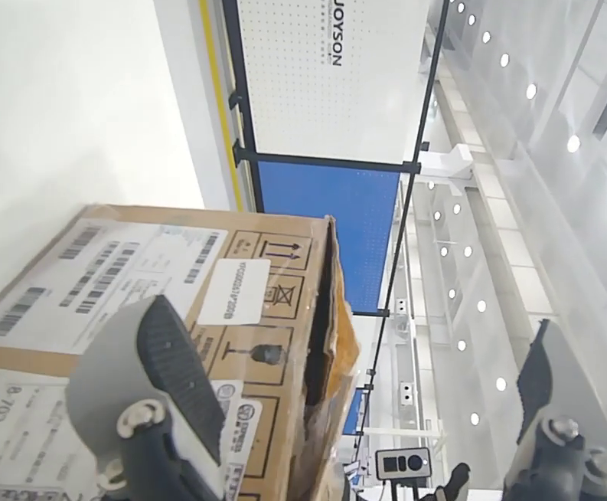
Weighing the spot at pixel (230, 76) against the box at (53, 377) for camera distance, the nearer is the box at (53, 377).
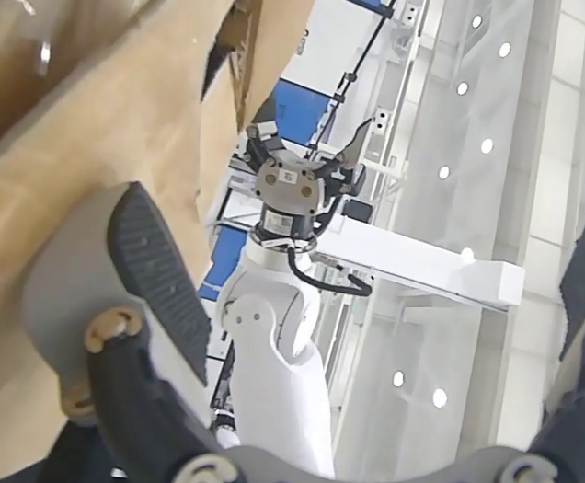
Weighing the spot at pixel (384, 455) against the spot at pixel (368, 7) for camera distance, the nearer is the spot at pixel (368, 7).
